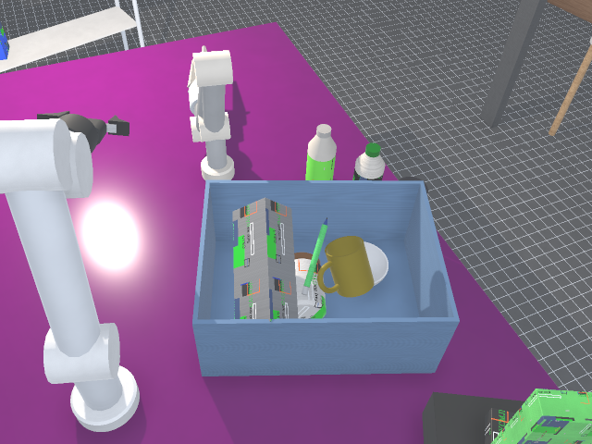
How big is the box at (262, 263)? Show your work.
Real size ≈ 19.4 cm
Edge pixels: (259, 200), (266, 318)
Size in the image = √((266 - 259)² + (318 - 200)²) = 118 px
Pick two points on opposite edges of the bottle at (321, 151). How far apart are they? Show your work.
Real size ≈ 5.6 cm
Edge pixels: (308, 151), (335, 153)
Size in the image = √((335 - 308)² + (153 - 151)²) = 27 px
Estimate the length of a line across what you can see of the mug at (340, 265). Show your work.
Real size ≈ 10.5 cm
Edge pixels: (334, 240), (349, 296)
Size in the image = √((349 - 334)² + (296 - 240)²) = 58 px
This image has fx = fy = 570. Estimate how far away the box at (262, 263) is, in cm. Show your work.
Depth = focal length · real size / size in the image = 570 · 19.4 / 118 = 93.7 cm
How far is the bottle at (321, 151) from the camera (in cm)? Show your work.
Depth = focal length · real size / size in the image = 570 · 5.6 / 27 = 118.2 cm
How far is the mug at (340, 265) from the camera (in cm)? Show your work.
Depth = focal length · real size / size in the image = 570 · 10.5 / 58 = 103.2 cm
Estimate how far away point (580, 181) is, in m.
2.28
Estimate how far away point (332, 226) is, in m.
1.13
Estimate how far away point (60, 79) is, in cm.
149.8
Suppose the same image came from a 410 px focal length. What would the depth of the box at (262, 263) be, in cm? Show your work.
Depth = focal length · real size / size in the image = 410 · 19.4 / 118 = 67.4 cm
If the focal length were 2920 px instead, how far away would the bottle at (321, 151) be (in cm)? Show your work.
Depth = focal length · real size / size in the image = 2920 · 5.6 / 27 = 605.6 cm
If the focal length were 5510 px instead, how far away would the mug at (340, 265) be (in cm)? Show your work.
Depth = focal length · real size / size in the image = 5510 · 10.5 / 58 = 997.5 cm
